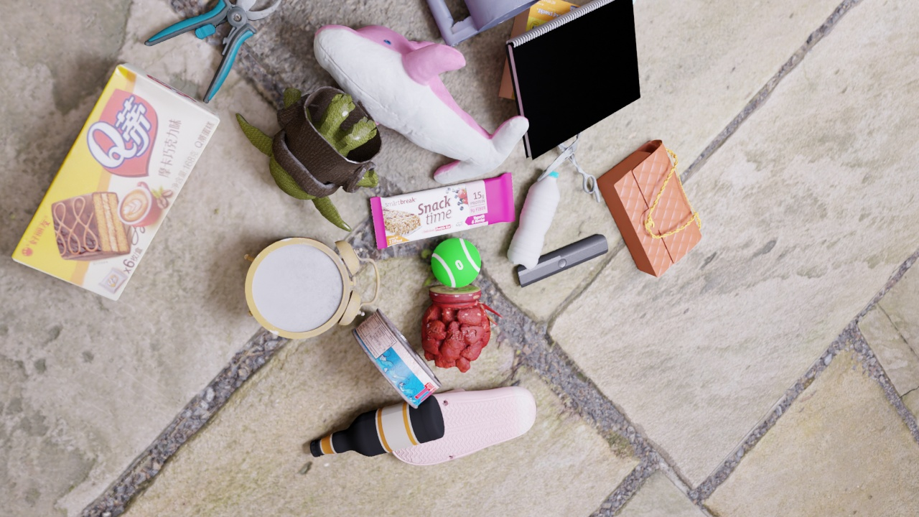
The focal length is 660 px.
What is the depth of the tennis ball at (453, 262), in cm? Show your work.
Edge pixels: (430, 262), (481, 262)
Physical size across the line of sight ≈ 6.7 cm
Size in pixels = 481 - 430 = 51 px
Distance from the camera = focal length * physical size / size in pixels = 660 * 6.7 / 51 = 86.7 cm
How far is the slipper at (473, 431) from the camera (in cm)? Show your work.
Edge pixels: (392, 452), (537, 412)
Physical size across the line of sight ≈ 21.5 cm
Size in pixels = sqrt((537 - 392)^2 + (452 - 412)^2) = 150 px
Distance from the camera = focal length * physical size / size in pixels = 660 * 21.5 / 150 = 94.6 cm
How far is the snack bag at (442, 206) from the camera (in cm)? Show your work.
Edge pixels: (373, 223), (513, 198)
Physical size across the line of sight ≈ 18.8 cm
Size in pixels = sqrt((513 - 373)^2 + (223 - 198)^2) = 142 px
Distance from the camera = focal length * physical size / size in pixels = 660 * 18.8 / 142 = 87.4 cm
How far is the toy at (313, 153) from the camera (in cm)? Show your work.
Edge pixels: (237, 114), (355, 190)
Physical size across the line of sight ≈ 15.7 cm
Size in pixels = sqrt((355 - 237)^2 + (190 - 114)^2) = 140 px
Distance from the camera = focal length * physical size / size in pixels = 660 * 15.7 / 140 = 74.0 cm
